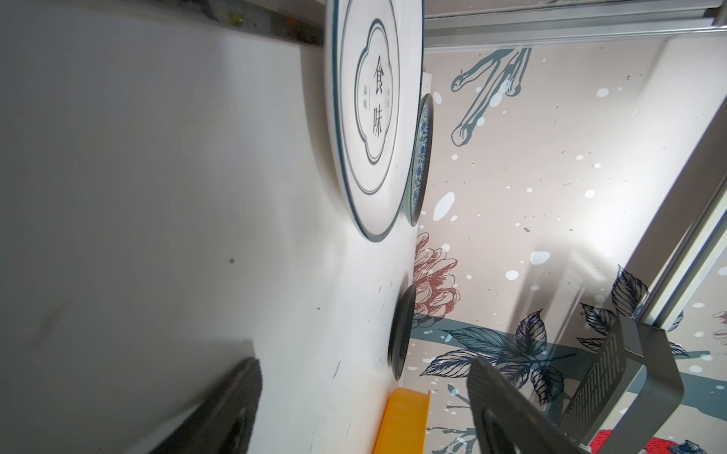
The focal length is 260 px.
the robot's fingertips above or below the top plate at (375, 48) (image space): Below.
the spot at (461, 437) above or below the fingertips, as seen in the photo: Below.
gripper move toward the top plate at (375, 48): 0.8 centimeters right, 10.6 centimeters up and 11.6 centimeters forward.
